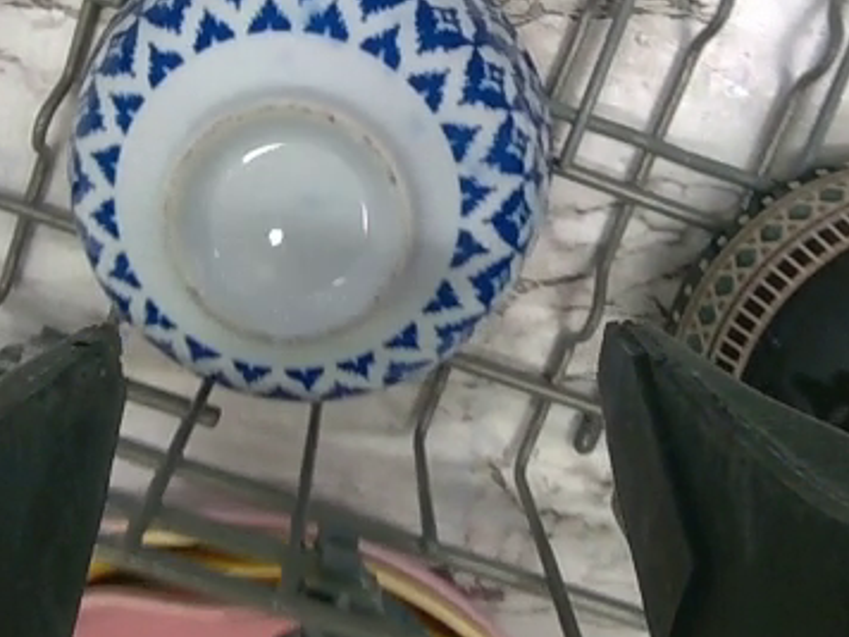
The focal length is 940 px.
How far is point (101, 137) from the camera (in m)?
0.191
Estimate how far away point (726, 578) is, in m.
0.098
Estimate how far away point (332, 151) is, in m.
0.174
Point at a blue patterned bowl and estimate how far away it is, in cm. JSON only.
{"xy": [313, 130], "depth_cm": 17.3}
